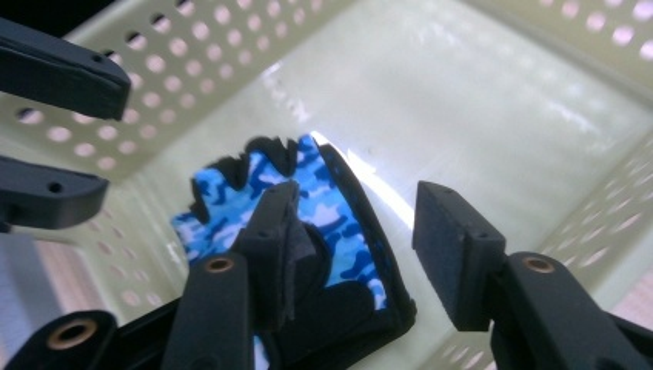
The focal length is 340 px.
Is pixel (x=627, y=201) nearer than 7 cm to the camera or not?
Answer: No
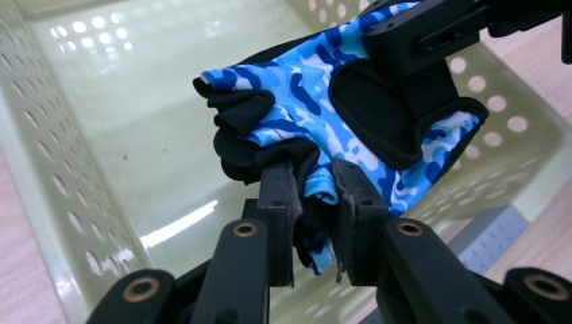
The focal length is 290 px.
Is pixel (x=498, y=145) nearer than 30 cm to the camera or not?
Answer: Yes
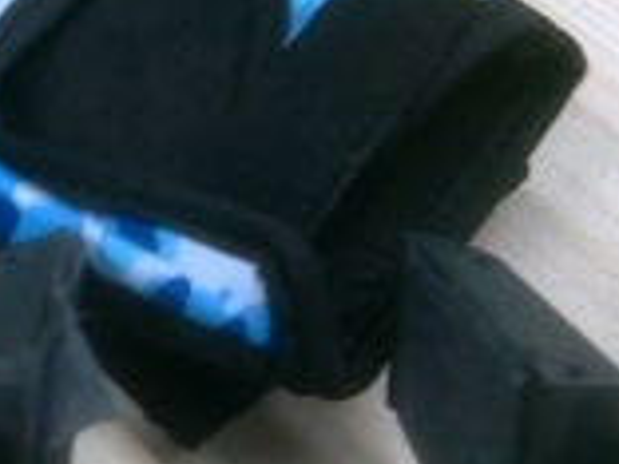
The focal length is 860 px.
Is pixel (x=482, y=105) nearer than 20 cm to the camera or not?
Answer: Yes
